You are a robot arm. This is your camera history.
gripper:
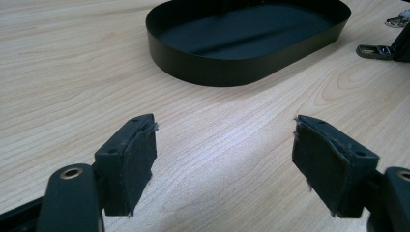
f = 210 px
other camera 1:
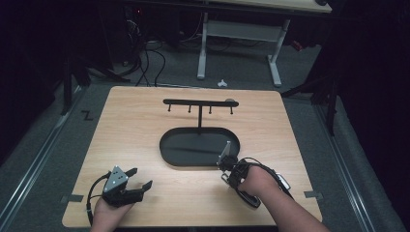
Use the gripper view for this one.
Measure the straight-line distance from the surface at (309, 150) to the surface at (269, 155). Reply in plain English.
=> The segment joining the surface at (309, 150) and the surface at (269, 155) has a length of 7.1 cm.
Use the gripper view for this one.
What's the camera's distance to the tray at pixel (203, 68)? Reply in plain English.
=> Measured from the camera, the tray at pixel (203, 68) is 18.8 cm away.
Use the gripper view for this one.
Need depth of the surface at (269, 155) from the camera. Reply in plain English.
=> The z-distance from the camera to the surface at (269, 155) is 15.4 cm.
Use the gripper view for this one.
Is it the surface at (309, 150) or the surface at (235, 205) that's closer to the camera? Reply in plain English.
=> Between the surface at (309, 150) and the surface at (235, 205), the one more in the foreground is the surface at (309, 150).
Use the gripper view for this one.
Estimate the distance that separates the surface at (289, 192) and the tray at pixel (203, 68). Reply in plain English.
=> The Euclidean distance from the surface at (289, 192) to the tray at pixel (203, 68) measures 12.1 cm.
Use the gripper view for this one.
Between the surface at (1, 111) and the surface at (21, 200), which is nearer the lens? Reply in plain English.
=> Of the surface at (21, 200) and the surface at (1, 111), the one in front from the camera's view is the surface at (21, 200).
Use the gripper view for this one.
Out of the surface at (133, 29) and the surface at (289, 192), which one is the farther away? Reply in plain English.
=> Measured from the camera, the farther of the surface at (133, 29) and the surface at (289, 192) is the surface at (133, 29).
